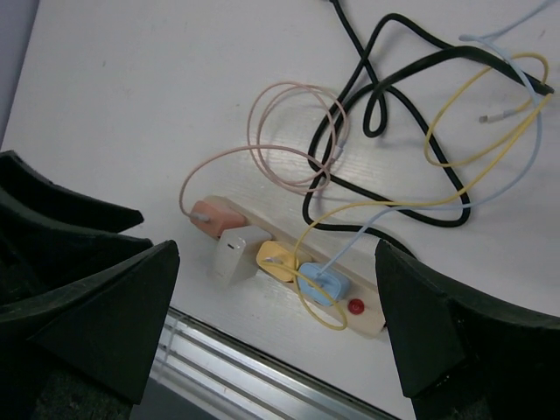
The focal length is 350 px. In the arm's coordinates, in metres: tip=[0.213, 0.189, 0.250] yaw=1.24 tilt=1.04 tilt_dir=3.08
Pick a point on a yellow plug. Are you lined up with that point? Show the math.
Yellow plug: at (273, 251)
Where the gripper would land, going straight down: (376, 249)
Error right in the picture ≈ -0.086 m
Error up in the picture ≈ -0.003 m
Picture right, in the arm's axes = (cos(yaw), sin(yaw)) = (cos(1.24), sin(1.24)) = (0.325, 0.946)
Picture up, in the arm's axes = (-sin(yaw), cos(yaw)) = (-0.946, 0.325)
Move = error right × picture right + error up × picture up = -0.086 × (0.325, 0.946) + (-0.003) × (-0.946, 0.325) = (-0.025, -0.082) m
Target = tip + move = (0.213, 0.189) + (-0.025, -0.082) = (0.188, 0.107) m
Length of the move = √((-0.025)² + (-0.082)²) = 0.086 m
Lined up (within 0.02 m)? 0.086 ≥ 0.02, so no
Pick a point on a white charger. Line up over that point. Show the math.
White charger: at (234, 264)
Where the gripper would land, going straight down: (376, 249)
Error right in the picture ≈ -0.120 m
Error up in the picture ≈ -0.016 m
Picture right, in the arm's axes = (cos(yaw), sin(yaw)) = (cos(1.24), sin(1.24)) = (0.325, 0.946)
Picture up, in the arm's axes = (-sin(yaw), cos(yaw)) = (-0.946, 0.325)
Move = error right × picture right + error up × picture up = -0.120 × (0.325, 0.946) + (-0.016) × (-0.946, 0.325) = (-0.024, -0.119) m
Target = tip + move = (0.213, 0.189) + (-0.024, -0.119) = (0.189, 0.070) m
Length of the move = √((-0.024)² + (-0.119)²) = 0.121 m
Lined up already (within 0.02 m)? 0.121 ≥ 0.02, so no
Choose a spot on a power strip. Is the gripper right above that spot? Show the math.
Power strip: at (368, 324)
Where the gripper would land, going straight down: (376, 249)
Error right in the picture ≈ -0.004 m
Error up in the picture ≈ -0.074 m
Picture right, in the arm's axes = (cos(yaw), sin(yaw)) = (cos(1.24), sin(1.24)) = (0.325, 0.946)
Picture up, in the arm's axes = (-sin(yaw), cos(yaw)) = (-0.946, 0.325)
Move = error right × picture right + error up × picture up = -0.004 × (0.325, 0.946) + (-0.074) × (-0.946, 0.325) = (0.069, -0.028) m
Target = tip + move = (0.213, 0.189) + (0.069, -0.028) = (0.282, 0.161) m
Length of the move = √(0.069² + (-0.028)²) = 0.074 m
Lined up (within 0.02 m)? 0.074 ≥ 0.02, so no
